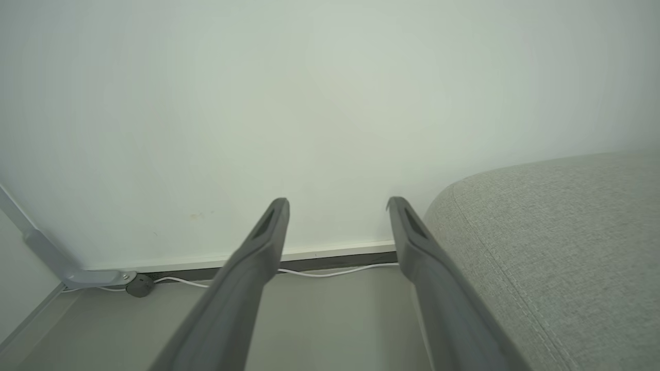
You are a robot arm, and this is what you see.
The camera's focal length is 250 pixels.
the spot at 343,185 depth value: 0.490 m.
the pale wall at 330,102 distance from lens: 0.411 m.
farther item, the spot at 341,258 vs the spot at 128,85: The spot at 341,258.
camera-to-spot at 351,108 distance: 0.415 m.
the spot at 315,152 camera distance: 0.456 m.
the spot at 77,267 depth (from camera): 0.603 m.
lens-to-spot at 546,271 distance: 0.182 m.
